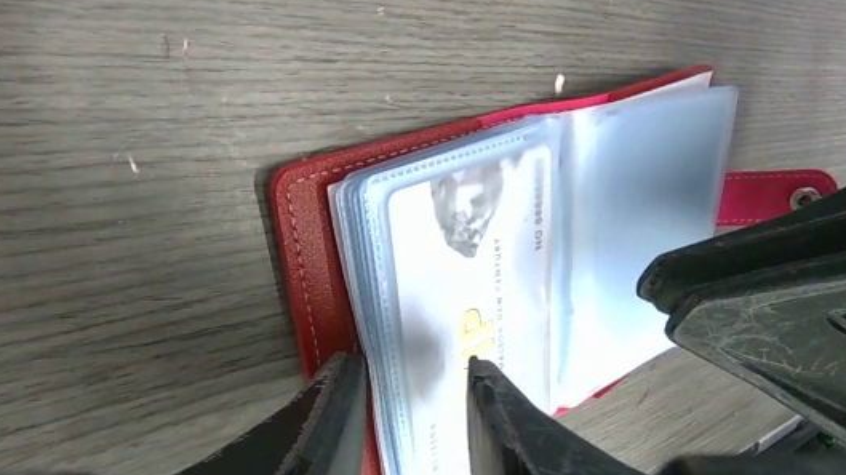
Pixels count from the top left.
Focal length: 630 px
Operator: Is the red cover near (754, 199) closer to the camera than the pale printed credit card near (469, 231)? Answer closer if so, farther if not.
Robot: Farther
Operator: The red cover near (754, 199): which way does the pale printed credit card near (469, 231) have to move to get there, right or left?
Robot: Right
